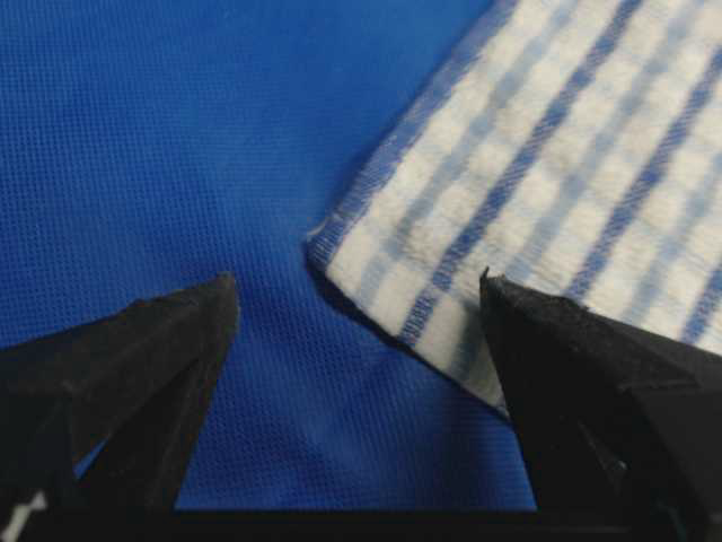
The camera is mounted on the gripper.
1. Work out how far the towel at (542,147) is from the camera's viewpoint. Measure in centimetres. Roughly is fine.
Around 17 cm
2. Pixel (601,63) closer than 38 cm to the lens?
Yep
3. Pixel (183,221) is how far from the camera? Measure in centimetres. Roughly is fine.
Around 16 cm
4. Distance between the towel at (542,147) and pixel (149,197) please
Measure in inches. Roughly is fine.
Around 4 in
